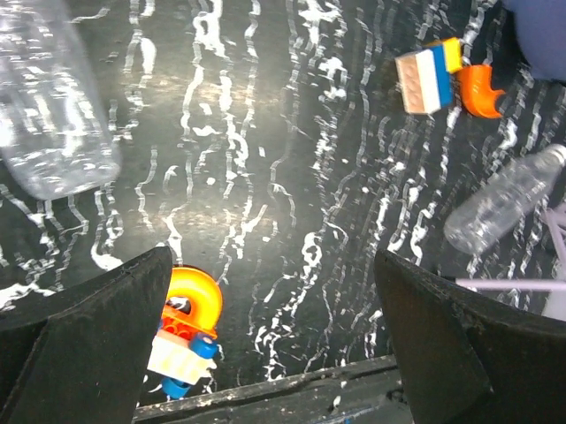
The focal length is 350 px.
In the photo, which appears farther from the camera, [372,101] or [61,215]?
[372,101]

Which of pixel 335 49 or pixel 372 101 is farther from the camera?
pixel 372 101

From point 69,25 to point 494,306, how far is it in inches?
12.29

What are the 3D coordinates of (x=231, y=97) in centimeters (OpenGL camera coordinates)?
(-4.3, 11.0, -32.5)

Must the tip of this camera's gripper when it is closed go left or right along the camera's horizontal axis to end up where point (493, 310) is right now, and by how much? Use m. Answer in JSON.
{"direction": "right", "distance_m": 0.054}

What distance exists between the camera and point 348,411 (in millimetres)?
528

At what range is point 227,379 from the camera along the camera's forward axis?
0.42 metres

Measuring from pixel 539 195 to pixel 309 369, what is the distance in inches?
15.62

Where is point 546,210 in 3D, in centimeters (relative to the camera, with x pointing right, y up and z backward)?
(45.4, 0.7, -57.6)

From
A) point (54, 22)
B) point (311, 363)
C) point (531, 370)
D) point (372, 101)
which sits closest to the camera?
point (531, 370)

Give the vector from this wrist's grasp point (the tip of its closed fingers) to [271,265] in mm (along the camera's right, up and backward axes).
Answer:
(-4, -39, -246)

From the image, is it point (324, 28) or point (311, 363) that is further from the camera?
point (311, 363)

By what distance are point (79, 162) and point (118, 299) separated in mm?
187

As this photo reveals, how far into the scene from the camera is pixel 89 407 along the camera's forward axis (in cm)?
8.5

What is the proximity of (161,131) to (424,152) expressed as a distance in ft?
1.05

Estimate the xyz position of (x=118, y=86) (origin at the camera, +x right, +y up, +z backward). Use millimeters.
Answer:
(-132, 107, -285)

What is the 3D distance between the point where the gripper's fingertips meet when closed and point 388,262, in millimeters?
48

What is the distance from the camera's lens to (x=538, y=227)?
1.955 feet

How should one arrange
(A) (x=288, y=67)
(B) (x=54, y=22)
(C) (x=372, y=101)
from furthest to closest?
(C) (x=372, y=101), (A) (x=288, y=67), (B) (x=54, y=22)

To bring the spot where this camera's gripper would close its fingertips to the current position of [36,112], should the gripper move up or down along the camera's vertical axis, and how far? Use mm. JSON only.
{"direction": "up", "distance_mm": 87}

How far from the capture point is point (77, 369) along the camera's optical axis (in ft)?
0.26

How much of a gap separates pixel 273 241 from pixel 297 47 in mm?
202

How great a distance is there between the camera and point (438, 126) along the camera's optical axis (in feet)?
1.44

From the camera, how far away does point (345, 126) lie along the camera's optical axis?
0.38 meters

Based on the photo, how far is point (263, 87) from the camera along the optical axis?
336mm

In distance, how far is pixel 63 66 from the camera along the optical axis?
0.24 metres

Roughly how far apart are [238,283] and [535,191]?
41.8 cm
